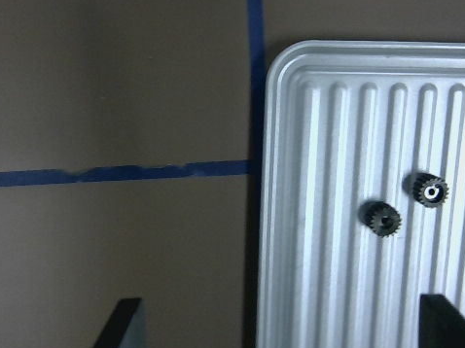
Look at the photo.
Q: Which way must you shift to be aligned with the small dark toothed bearing gear at (430, 188): left or right?
A) left
B) right
A: B
Q: Exercise: find the lateral displacement from the fingertips to the ribbed silver tray at (365, 114).
A) left by 67 mm
B) right by 67 mm
A: B
Q: remaining fingertip advance to the ribbed silver tray at (365, 114)?
A) 147 mm
B) 76 mm
A: A
